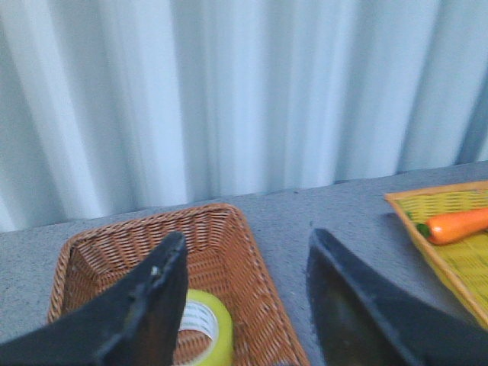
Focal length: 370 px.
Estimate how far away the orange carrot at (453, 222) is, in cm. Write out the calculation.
Physical span ≈ 3.9 cm
Edges: (451, 213), (457, 240)
Apparent span = √((457 - 451)² + (240 - 213)²) = 28 px
Depth = focal length · physical span / apparent span = 370 · 3.9 / 28 = 51.5 cm
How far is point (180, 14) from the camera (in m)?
0.53
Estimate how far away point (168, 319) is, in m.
0.09
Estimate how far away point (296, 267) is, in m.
0.52
